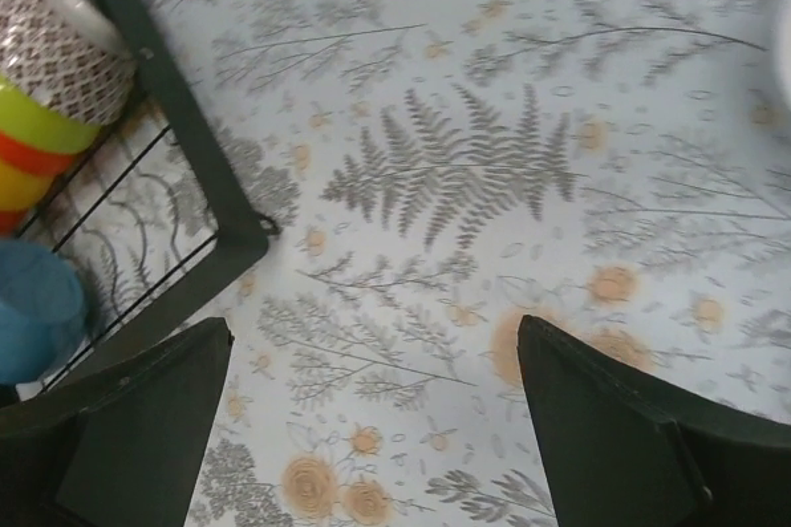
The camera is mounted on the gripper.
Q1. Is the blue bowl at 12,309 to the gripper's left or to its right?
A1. Left.

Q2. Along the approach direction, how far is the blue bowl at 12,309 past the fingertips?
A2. About 11.3 cm.

